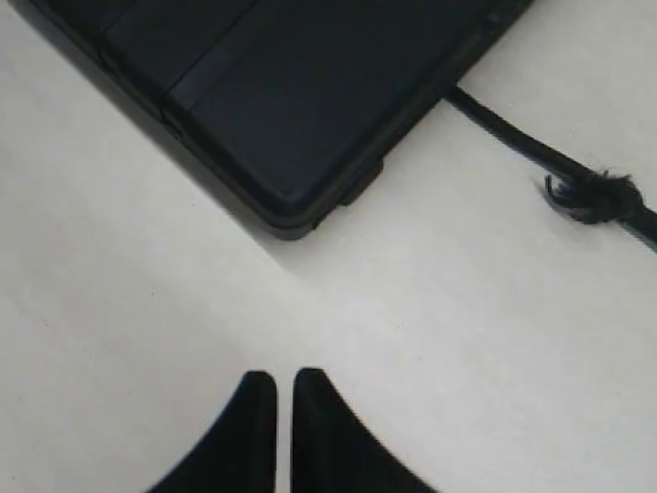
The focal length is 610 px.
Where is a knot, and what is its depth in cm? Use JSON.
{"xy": [595, 198], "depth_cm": 29.0}
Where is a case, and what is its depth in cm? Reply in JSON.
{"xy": [293, 95], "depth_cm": 24.8}
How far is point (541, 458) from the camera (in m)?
0.28
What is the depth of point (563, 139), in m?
0.30
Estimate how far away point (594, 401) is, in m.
0.28
